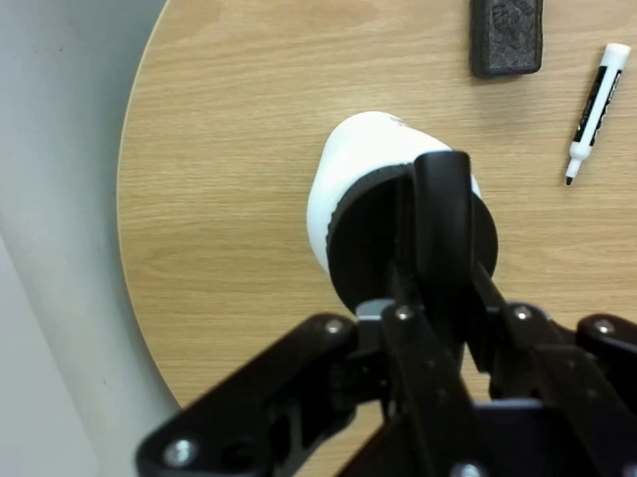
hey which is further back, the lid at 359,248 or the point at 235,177 point at 235,177
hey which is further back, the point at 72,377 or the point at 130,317 point at 130,317
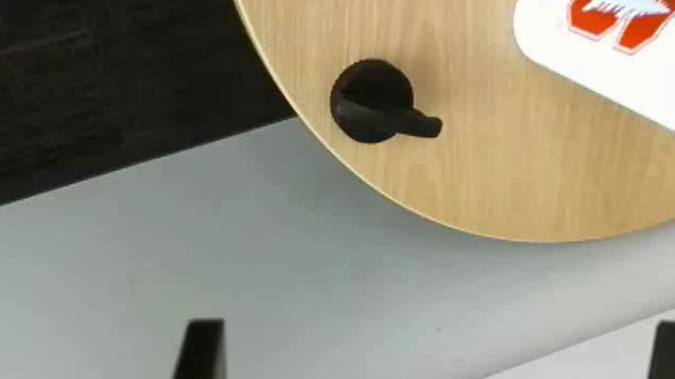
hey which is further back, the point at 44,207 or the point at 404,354 point at 44,207
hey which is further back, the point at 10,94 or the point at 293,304 point at 10,94
